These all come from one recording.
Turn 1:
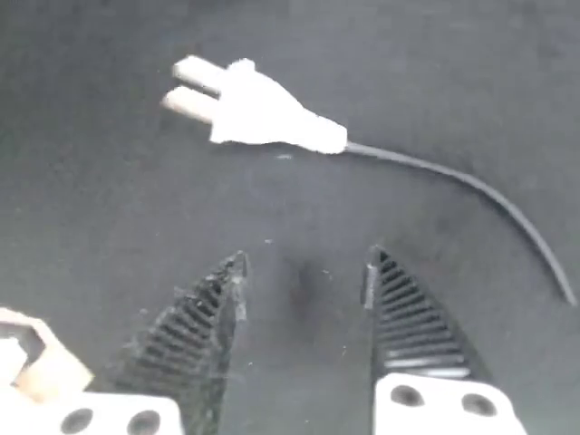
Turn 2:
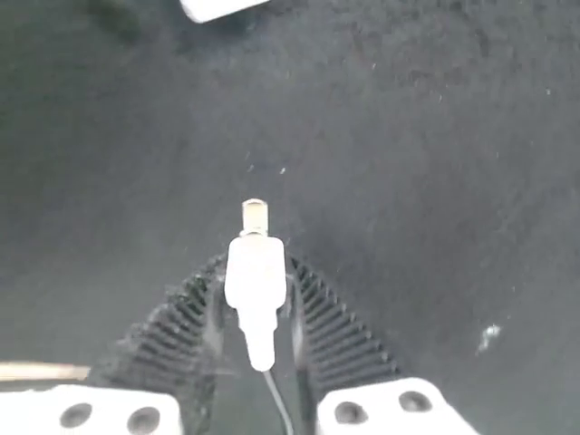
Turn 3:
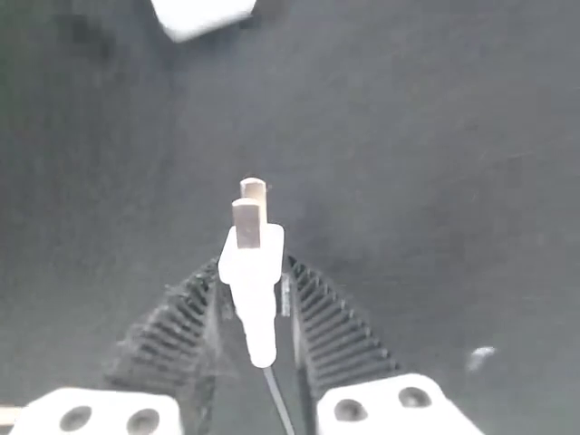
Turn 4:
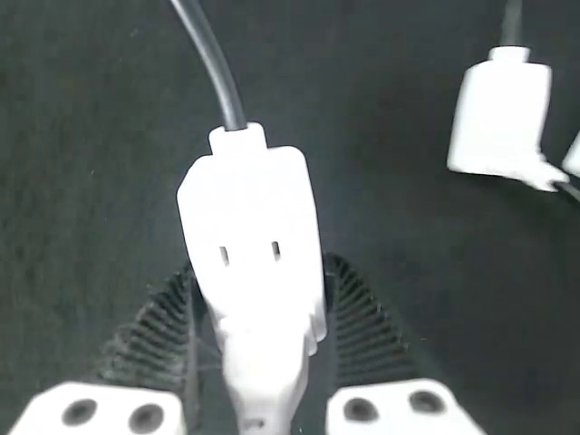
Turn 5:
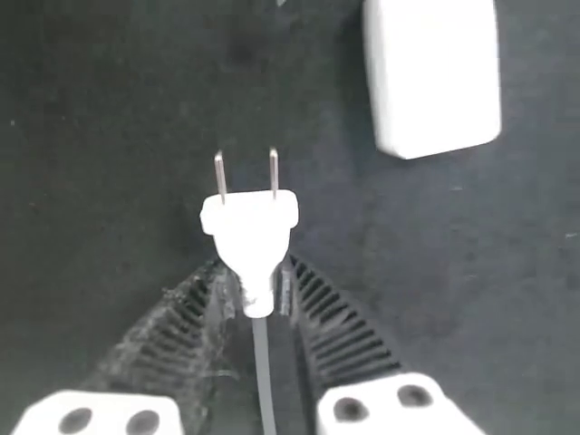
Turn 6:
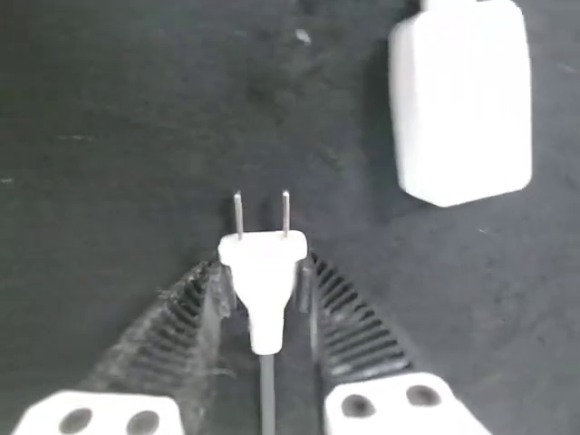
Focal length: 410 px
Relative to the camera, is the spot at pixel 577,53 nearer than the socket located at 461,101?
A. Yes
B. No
B
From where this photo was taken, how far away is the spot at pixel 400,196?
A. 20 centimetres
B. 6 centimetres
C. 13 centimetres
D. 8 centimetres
C
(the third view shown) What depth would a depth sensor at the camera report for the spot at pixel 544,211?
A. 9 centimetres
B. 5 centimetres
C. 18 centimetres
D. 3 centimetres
C
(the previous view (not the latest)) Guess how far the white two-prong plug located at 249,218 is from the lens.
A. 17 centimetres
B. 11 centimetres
B
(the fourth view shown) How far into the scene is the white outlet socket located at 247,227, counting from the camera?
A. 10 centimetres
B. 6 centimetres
A
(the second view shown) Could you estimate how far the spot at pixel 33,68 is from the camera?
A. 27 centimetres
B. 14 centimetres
B
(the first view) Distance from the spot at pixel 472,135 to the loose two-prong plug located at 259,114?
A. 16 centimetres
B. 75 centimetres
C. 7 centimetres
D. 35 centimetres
C
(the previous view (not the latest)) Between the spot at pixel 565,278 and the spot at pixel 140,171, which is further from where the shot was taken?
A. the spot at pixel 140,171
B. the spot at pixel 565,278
B
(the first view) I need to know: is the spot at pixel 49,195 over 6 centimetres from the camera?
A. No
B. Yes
B
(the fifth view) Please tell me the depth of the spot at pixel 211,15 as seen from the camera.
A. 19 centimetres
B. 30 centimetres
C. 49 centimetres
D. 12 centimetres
D
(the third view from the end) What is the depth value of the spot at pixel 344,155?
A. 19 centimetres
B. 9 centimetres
A
